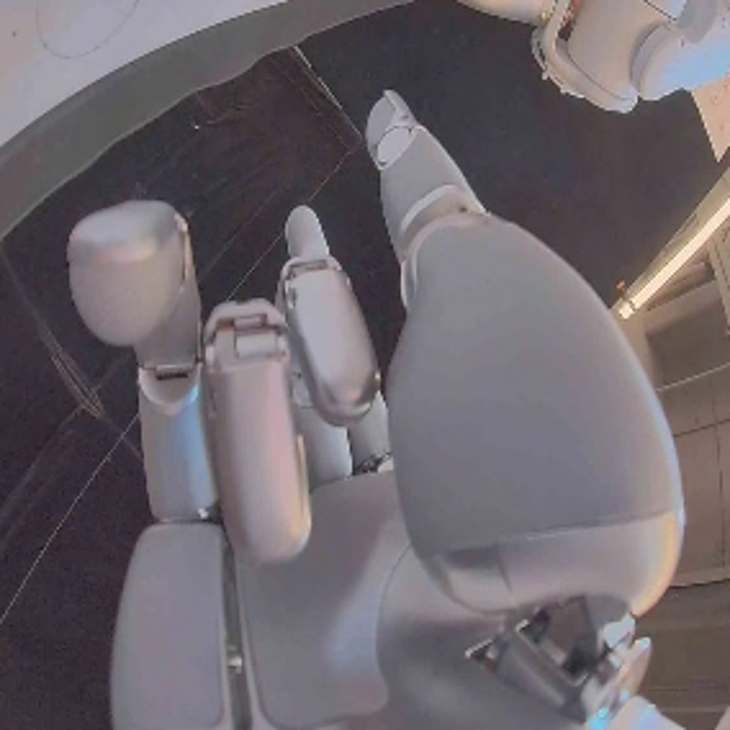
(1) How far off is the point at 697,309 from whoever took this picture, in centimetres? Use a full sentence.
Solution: The camera is separated from the point at 697,309 by 185.7 cm.
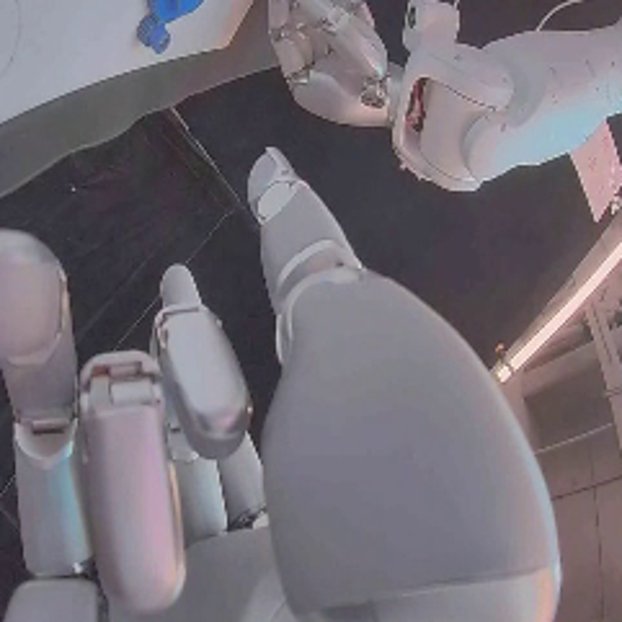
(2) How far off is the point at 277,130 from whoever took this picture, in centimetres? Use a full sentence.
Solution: The camera is separated from the point at 277,130 by 96.0 cm.
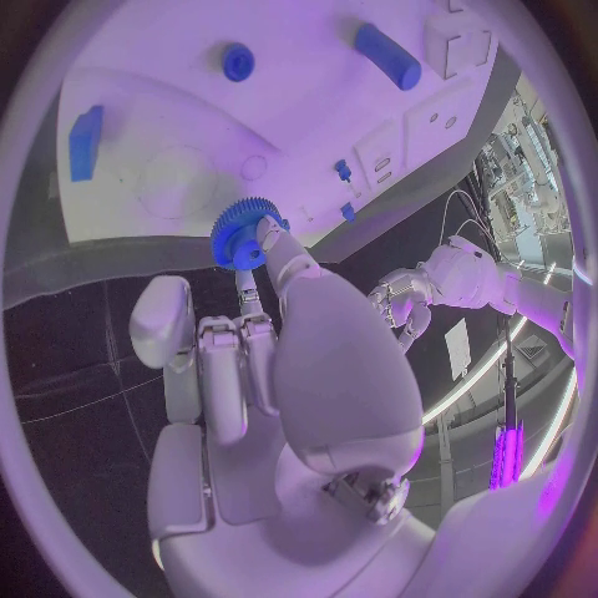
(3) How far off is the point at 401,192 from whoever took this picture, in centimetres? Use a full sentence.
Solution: The camera is separated from the point at 401,192 by 30.8 cm.
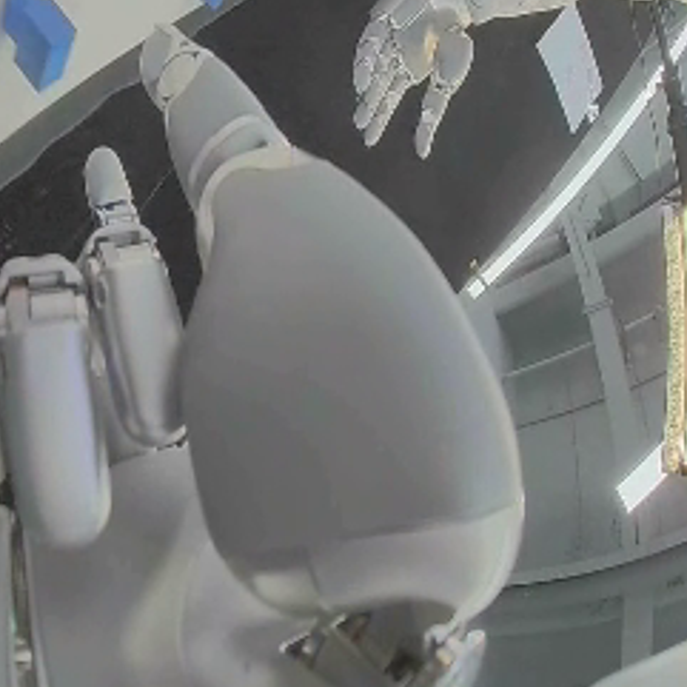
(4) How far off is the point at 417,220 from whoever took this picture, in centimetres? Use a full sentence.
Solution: The camera is separated from the point at 417,220 by 121.0 cm.
